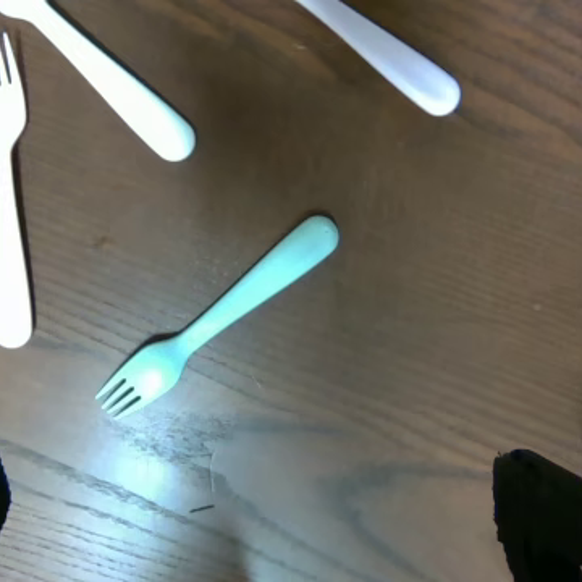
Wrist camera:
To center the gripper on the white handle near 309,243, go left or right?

Right

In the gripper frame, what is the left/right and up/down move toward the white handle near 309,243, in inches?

Right: 1.4 in and down: 1.1 in

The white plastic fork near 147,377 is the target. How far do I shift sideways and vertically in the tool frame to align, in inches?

Left: 2.0 in and down: 3.6 in

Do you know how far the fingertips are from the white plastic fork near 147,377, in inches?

7.4 in

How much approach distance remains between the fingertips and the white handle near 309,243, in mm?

194 mm

